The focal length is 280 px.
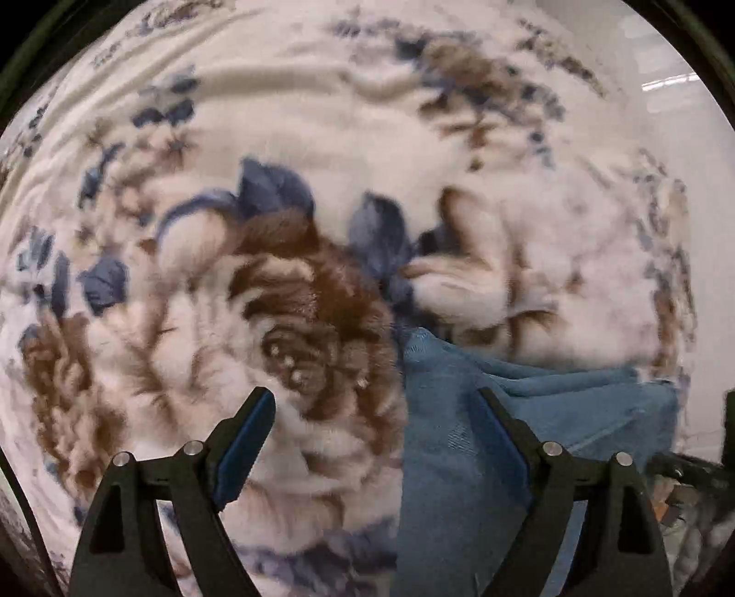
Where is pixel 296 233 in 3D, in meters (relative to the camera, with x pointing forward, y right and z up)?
(0.133, -0.034, 0.040)

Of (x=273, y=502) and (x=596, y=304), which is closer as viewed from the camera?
(x=273, y=502)

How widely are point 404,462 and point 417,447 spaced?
13 mm

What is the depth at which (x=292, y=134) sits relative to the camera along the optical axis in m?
0.140

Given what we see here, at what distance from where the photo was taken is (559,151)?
6.74 inches

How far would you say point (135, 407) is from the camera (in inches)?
4.20

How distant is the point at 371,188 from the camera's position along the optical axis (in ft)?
0.474

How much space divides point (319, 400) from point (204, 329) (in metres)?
0.066

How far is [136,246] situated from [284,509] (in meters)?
0.166

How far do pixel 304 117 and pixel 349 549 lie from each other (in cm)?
27.0

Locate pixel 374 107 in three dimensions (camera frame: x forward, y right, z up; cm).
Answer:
(15.1, 0.6, 13.9)

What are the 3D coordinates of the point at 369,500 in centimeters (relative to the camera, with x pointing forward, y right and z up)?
(13.4, 0.2, -10.4)

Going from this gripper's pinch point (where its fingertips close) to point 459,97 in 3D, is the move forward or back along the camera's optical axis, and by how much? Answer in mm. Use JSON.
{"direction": "forward", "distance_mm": 33}

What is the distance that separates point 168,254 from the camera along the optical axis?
0.382 feet

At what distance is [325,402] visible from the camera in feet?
0.434

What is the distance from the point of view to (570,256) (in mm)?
156

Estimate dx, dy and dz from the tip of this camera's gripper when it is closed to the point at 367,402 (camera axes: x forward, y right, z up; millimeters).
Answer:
(6, 1, -9)

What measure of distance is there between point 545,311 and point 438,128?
0.139m

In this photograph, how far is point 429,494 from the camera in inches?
4.91

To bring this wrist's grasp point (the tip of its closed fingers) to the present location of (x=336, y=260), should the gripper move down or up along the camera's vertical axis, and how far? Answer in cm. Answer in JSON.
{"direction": "up", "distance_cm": 6.2}

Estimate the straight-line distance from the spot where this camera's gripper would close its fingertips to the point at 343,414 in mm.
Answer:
19

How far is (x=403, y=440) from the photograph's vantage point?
0.457 ft

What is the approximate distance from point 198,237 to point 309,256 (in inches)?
2.36
